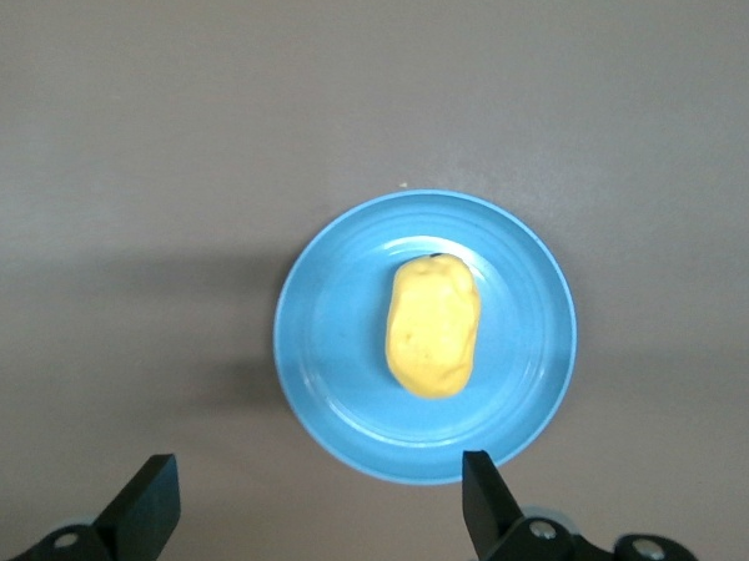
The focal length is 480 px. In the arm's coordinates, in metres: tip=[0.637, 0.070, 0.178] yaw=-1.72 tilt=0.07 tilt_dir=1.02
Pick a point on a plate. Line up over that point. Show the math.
Plate: pixel (326, 347)
Going straight down, the gripper lands at: (350, 351)
Gap right in the picture ~ -0.017 m
Gap up in the picture ~ 0.003 m
Picture right, in the arm's axes = (cos(yaw), sin(yaw)) = (cos(-1.72), sin(-1.72)) = (-0.149, -0.989)
Picture up, in the arm's axes = (-sin(yaw), cos(yaw)) = (0.989, -0.149)
Move = gap right * picture right + gap up * picture up = -0.017 * (-0.149, -0.989) + 0.003 * (0.989, -0.149) = (0.005, 0.016) m
Goal = tip + move = (0.637, 0.070) + (0.005, 0.016) = (0.642, 0.086) m
Length of the move = sqrt(0.005**2 + 0.016**2) = 0.017 m
Already lined up (within 0.02 m)? 0.017 < 0.02, so yes
